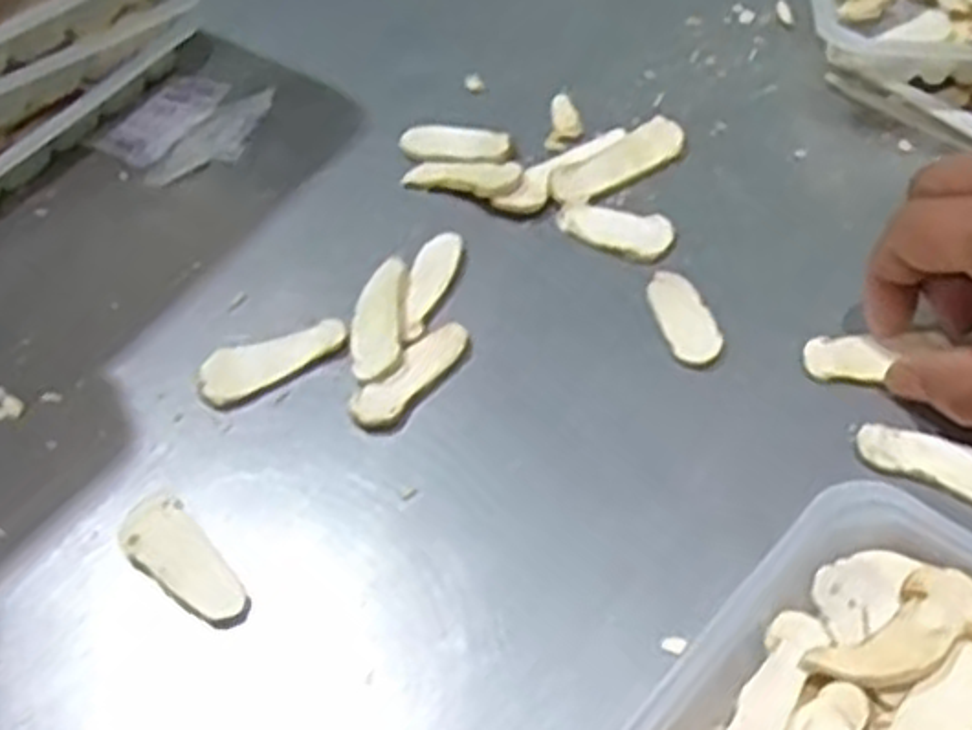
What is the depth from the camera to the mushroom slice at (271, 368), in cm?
39.7
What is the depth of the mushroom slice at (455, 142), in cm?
46.5
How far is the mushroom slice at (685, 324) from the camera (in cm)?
39.8
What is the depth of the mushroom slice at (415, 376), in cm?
39.1
